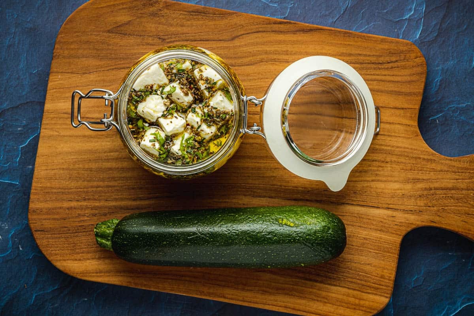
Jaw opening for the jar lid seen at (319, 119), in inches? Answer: I'd put it at 3.6 in.
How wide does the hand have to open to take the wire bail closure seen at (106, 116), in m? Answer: 0.033 m or so.
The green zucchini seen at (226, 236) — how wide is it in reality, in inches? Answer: The green zucchini seen at (226, 236): about 1.9 in.
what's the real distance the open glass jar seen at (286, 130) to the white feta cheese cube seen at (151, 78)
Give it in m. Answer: Approximately 0.110 m.
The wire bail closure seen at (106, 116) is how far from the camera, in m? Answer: Somewhere near 0.381 m.
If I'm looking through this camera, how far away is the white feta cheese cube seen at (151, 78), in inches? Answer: Looks like 14.1 in.
